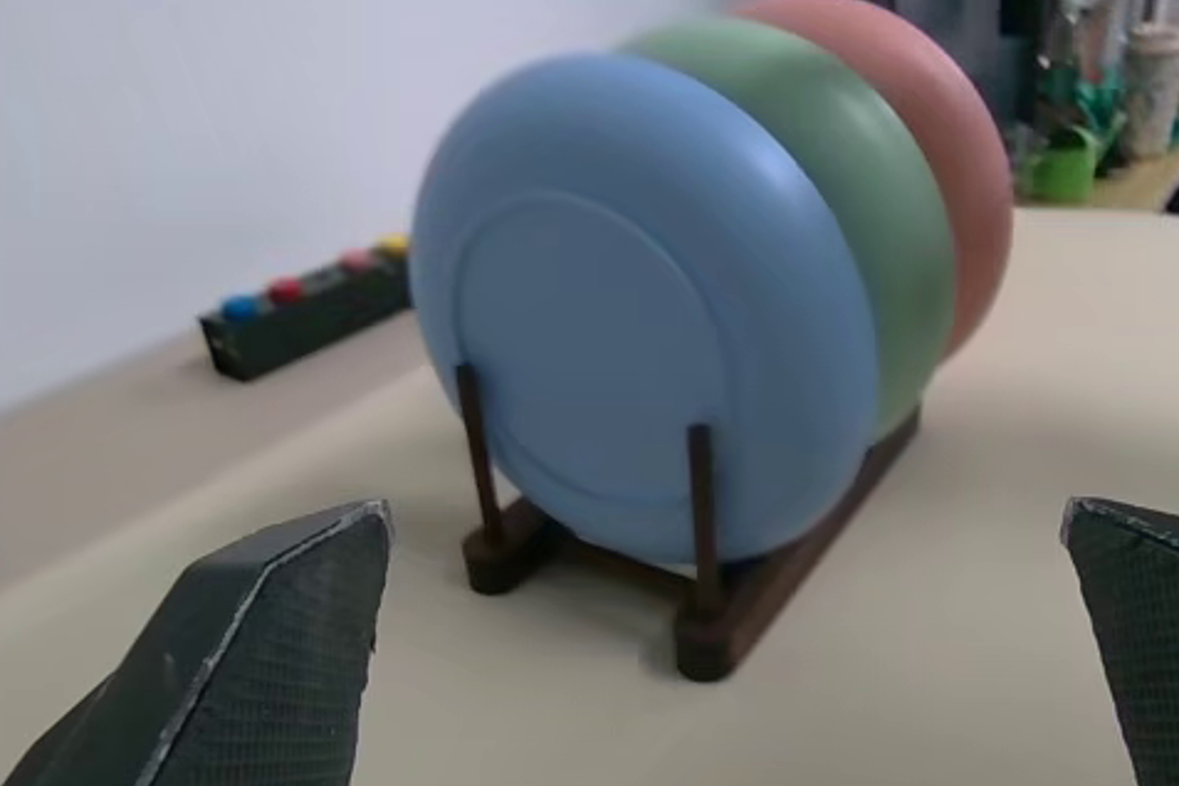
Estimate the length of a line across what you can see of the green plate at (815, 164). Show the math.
True size ≈ 14.9 cm
Opposite edges: (718, 19), (943, 356)
Size in pixels = sqrt((943 - 718)^2 + (356 - 19)^2) = 405 px
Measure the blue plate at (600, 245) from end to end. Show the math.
True size ≈ 17.6 cm
Opposite edges: (492, 89), (799, 532)
Size in pixels = sqrt((799 - 492)^2 + (532 - 89)^2) = 539 px
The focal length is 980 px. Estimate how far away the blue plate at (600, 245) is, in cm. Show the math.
Depth = focal length * true size / size in pixels = 980 * 17.6 / 539 = 32.0 cm
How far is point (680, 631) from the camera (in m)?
0.344
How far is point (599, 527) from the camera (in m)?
0.369
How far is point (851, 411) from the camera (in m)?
0.306
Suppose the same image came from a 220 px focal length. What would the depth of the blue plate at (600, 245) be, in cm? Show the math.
Depth = focal length * true size / size in pixels = 220 * 17.6 / 539 = 7.2 cm
